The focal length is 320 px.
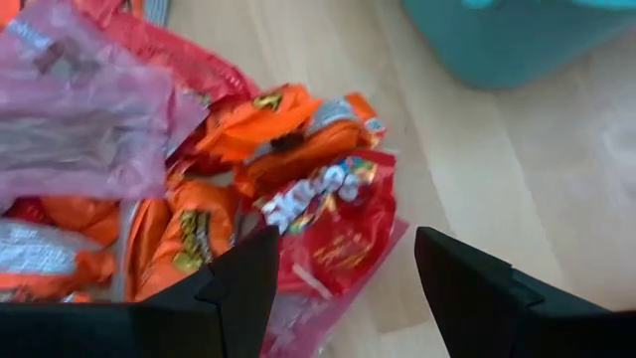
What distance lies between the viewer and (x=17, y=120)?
0.139 meters

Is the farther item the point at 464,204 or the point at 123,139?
the point at 464,204

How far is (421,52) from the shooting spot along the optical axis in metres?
0.179

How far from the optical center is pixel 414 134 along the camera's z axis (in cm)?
16.9

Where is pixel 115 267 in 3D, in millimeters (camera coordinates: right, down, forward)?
(-86, 36, 134)

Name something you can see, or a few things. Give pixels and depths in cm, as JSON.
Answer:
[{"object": "red candy", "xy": [333, 224], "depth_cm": 12.9}]

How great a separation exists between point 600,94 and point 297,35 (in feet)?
0.556

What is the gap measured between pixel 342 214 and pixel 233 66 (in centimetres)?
9.3

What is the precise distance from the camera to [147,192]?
0.444ft

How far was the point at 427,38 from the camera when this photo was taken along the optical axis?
0.168 meters

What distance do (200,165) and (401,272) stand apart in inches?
4.29

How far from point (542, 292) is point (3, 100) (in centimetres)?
20.7

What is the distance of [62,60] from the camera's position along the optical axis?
0.151 m

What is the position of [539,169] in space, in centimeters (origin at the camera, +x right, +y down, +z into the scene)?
(11.3, -0.6, 16.5)

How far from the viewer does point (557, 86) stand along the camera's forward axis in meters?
0.175

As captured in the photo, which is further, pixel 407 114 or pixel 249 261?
pixel 407 114

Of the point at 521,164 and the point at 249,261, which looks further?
the point at 521,164

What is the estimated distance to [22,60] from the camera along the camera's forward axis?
6.05 inches
